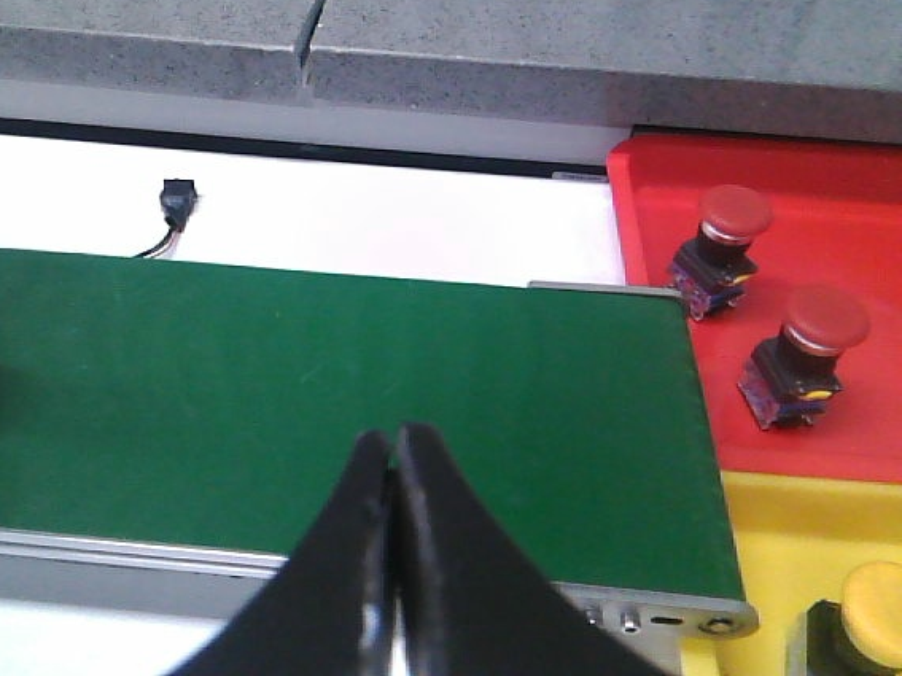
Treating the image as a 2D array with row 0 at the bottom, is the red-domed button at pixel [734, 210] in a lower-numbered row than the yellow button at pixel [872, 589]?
no
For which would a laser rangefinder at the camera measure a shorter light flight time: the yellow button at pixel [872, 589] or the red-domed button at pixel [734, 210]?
the yellow button
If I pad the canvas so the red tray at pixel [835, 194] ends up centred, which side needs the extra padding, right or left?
right
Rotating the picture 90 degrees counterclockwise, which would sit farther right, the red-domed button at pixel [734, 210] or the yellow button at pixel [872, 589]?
the yellow button
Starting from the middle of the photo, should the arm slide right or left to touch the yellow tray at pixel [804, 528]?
right
